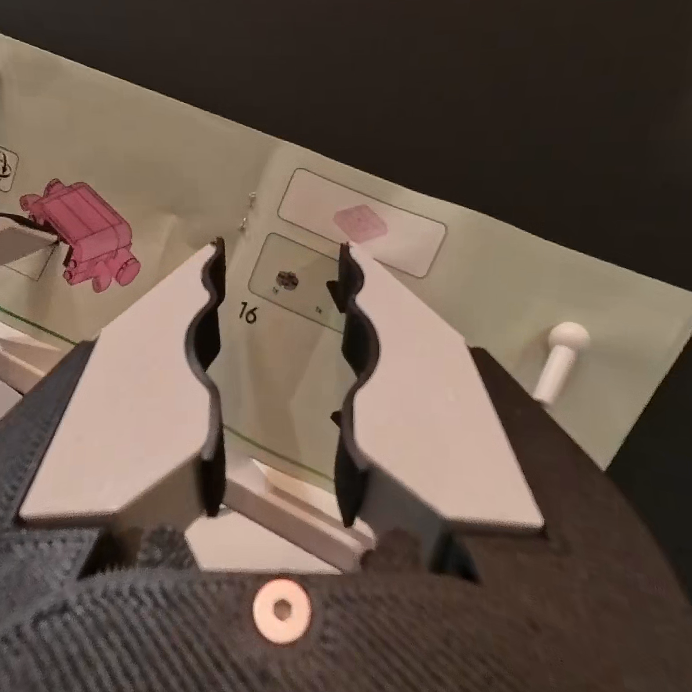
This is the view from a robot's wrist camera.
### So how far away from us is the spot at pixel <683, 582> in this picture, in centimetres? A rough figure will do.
About 18 cm.

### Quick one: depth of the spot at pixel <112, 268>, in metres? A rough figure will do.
About 0.16 m.

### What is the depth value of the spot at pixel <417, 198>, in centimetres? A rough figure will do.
About 14 cm.

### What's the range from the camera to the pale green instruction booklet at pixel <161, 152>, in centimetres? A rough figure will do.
About 15 cm.

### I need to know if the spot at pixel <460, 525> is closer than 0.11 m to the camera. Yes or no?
Yes.

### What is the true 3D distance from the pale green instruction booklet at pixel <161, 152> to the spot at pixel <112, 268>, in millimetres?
About 44 mm.

